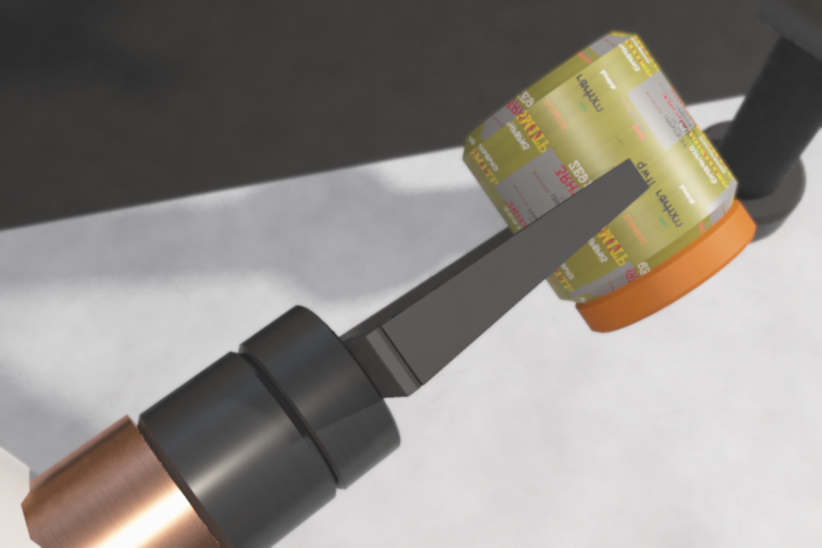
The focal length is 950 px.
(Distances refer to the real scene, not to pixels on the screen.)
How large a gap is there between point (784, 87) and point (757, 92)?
0.087ft

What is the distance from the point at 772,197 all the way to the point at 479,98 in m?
1.03

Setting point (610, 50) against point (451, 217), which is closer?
point (610, 50)

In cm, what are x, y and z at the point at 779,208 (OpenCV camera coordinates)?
(23.3, -4.1, 60.1)

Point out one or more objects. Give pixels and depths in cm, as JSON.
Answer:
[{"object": "jar", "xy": [589, 140], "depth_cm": 34.0}]

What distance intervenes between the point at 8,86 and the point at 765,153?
4.596ft

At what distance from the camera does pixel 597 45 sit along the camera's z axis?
13.73 inches

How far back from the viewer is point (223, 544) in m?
0.30

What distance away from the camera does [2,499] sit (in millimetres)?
294

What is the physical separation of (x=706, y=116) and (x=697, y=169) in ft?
1.13

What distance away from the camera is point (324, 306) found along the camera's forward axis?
61.4 cm

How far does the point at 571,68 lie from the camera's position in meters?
0.34

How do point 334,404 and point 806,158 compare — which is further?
point 806,158

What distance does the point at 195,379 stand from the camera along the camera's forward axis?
322 mm

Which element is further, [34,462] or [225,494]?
[34,462]

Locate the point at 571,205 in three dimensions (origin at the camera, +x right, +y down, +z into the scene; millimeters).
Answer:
(54, -23, 322)

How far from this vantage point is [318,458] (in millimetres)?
310

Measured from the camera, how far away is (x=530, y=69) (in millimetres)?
1618
